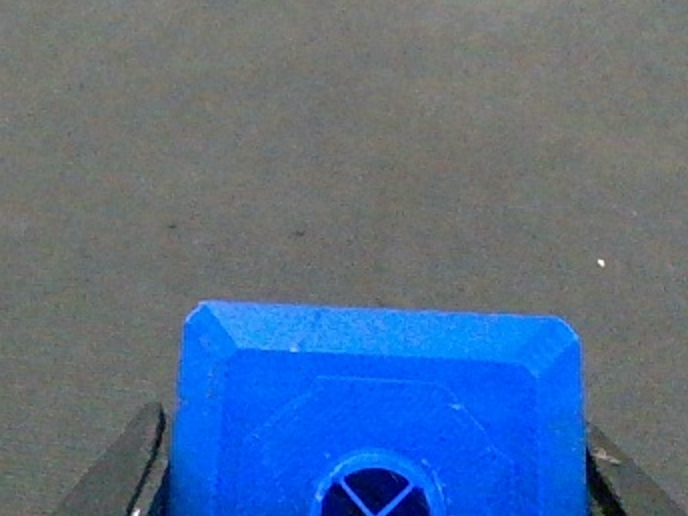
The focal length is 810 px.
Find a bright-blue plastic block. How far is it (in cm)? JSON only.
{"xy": [377, 511], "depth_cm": 7.7}
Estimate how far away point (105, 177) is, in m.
0.472
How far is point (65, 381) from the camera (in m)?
0.379
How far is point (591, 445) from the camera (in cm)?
8.3
